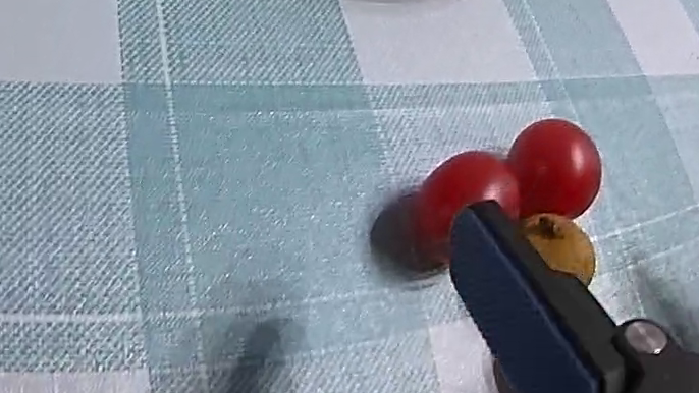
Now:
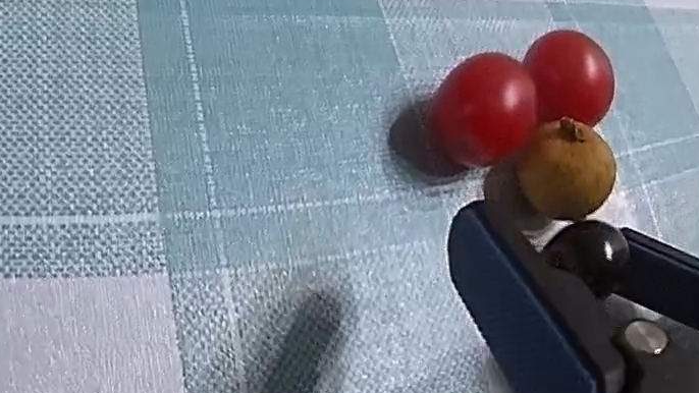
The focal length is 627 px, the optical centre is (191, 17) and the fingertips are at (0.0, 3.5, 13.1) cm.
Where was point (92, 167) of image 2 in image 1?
[78, 268]
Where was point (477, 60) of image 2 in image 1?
[460, 160]
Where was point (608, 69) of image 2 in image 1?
[595, 159]
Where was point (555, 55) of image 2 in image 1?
[541, 148]
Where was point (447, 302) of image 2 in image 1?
out of view
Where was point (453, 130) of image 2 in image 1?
[434, 229]
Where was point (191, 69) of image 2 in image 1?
[176, 170]
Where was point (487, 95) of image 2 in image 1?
[469, 194]
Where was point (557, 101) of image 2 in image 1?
[540, 195]
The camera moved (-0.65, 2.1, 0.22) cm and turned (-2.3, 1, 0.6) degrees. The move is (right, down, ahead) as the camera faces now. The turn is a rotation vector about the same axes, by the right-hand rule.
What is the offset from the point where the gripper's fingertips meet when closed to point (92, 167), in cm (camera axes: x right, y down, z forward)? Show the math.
Match in image 1: (78, 268)
Lens distortion: too large to triangulate
Depth ≈ 14.5 cm
Right of the camera ≈ -2.4 cm
Down from the camera ≈ 3.6 cm
Offset = (right, down, depth) - fingertips = (-2.4, 3.6, 14.5) - (0.0, 3.5, 13.1) = (-2.4, 0.1, 1.4) cm
Is that point where the fingertips would close? maybe
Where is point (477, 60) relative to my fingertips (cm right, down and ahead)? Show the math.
Match in image 1: (460, 160)
Lens distortion: too large to triangulate
Depth ≈ 15.8 cm
Right of the camera ≈ 7.8 cm
Down from the camera ≈ 1.2 cm
Offset = (right, down, depth) - fingertips = (7.8, 1.2, 15.8) - (0.0, 3.5, 13.1) = (7.8, -2.3, 2.7) cm
Is that point where the fingertips would close? no
